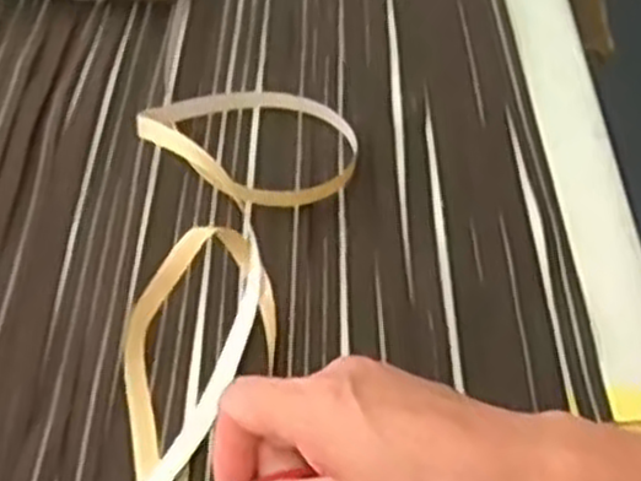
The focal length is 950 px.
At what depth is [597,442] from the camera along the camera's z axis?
1.107 ft

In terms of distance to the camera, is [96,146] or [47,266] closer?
[47,266]

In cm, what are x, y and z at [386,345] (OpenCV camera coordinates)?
(3.1, 4.9, 44.9)

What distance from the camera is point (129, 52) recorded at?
0.59 metres

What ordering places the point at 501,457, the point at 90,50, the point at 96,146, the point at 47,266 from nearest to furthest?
the point at 501,457
the point at 47,266
the point at 96,146
the point at 90,50

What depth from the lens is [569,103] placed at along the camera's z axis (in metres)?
0.57

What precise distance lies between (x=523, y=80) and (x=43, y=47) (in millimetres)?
301

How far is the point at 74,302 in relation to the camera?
0.46 m

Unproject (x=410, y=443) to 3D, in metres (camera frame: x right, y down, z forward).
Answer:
(0.031, 0.070, 0.329)

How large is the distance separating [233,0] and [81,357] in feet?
0.96

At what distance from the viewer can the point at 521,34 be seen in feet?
2.07

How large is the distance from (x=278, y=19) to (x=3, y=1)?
0.18 metres

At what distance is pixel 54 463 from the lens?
0.40 metres

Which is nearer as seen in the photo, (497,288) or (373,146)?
(497,288)

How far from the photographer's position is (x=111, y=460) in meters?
0.40

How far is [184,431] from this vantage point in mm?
413

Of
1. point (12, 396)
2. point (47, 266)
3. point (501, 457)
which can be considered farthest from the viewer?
point (47, 266)

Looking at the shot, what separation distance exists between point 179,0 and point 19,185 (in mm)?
186

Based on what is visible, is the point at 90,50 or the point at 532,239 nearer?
the point at 532,239

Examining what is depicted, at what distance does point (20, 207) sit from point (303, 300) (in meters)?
0.16

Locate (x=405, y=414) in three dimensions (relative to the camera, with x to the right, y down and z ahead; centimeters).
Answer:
(3.0, 6.1, 33.6)

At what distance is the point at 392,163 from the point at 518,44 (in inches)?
6.00

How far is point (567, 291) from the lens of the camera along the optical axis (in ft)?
1.55
